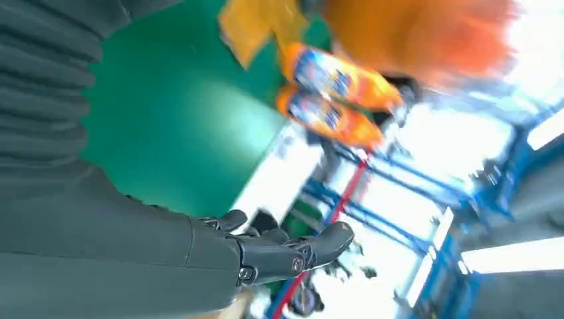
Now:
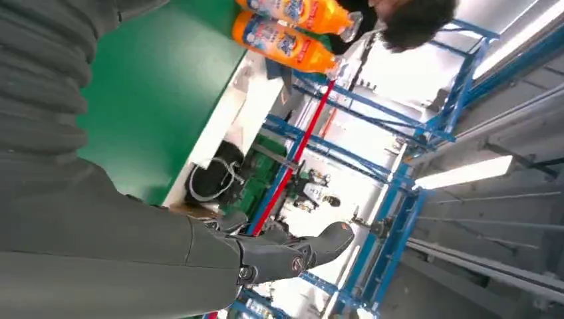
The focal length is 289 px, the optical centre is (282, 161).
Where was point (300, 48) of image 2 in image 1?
[346, 121]
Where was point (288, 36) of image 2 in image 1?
[333, 110]
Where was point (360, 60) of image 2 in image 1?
[400, 127]
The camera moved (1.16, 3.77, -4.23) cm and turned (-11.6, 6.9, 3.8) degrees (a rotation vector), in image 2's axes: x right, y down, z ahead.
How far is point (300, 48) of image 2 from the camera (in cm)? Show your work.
Match in image 1: (346, 121)
Lens distortion: small
Without the rotation = (346, 121) rotated by (11.6, -6.9, -3.8) degrees = (308, 57)
Disparity in y = 57 − 48 = 9 px, too small to triangulate
Depth ≈ 68.7 cm
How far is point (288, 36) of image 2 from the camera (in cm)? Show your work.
Match in image 1: (333, 110)
Lens distortion: small
Without the rotation = (333, 110) rotated by (11.6, -6.9, -3.8) degrees = (294, 45)
Disparity in y = 45 − 36 = 9 px, too small to triangulate
Depth ≈ 68.8 cm
